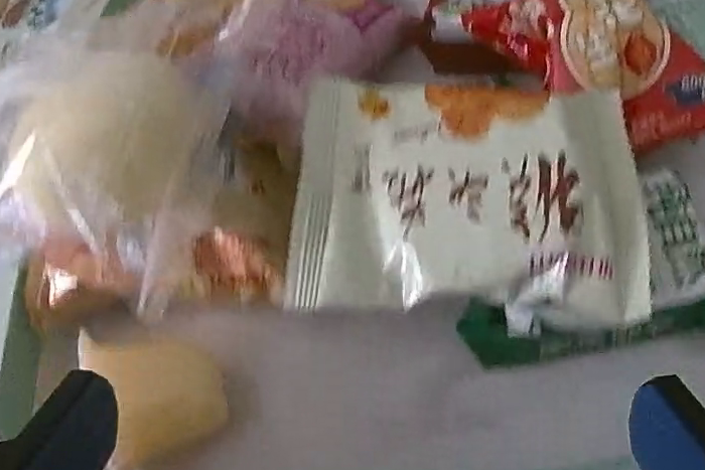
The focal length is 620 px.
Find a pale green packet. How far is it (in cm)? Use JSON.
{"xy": [469, 210], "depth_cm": 14.7}
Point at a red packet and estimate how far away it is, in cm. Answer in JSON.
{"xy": [610, 49], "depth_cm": 16.4}
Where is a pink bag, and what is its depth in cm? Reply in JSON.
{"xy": [298, 39], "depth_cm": 19.3}
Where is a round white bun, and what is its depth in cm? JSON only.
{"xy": [107, 140], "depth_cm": 14.2}
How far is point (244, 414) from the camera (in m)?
0.179
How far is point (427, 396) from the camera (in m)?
0.172
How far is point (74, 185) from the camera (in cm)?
14.0
